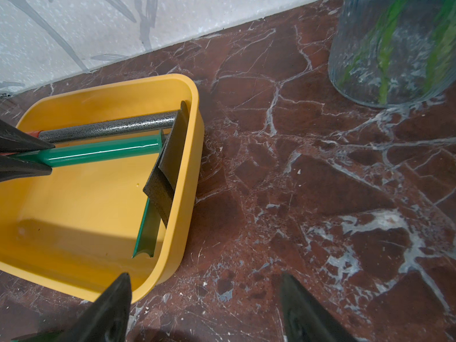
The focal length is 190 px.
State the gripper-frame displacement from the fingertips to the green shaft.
0.071 m to the left; 0.014 m up; 0.142 m forward

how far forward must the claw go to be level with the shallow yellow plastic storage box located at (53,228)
0.182 m

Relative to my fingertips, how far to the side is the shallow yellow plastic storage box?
0.250 m to the left

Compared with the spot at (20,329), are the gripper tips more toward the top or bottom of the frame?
top

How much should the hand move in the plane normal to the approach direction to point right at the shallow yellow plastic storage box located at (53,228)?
0.250 m to the left; 0.136 m down

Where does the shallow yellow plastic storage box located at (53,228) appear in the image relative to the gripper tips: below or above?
above

